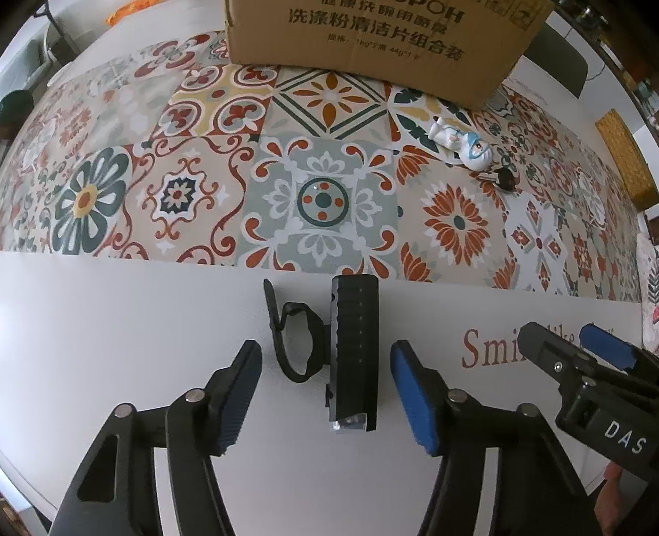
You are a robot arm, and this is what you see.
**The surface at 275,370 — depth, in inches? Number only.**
4.8

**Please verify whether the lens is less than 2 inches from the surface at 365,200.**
no

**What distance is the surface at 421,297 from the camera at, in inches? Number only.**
5.6

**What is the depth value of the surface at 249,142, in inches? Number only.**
6.0

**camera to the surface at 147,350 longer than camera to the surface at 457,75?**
no

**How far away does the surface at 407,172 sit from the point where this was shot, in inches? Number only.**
6.4

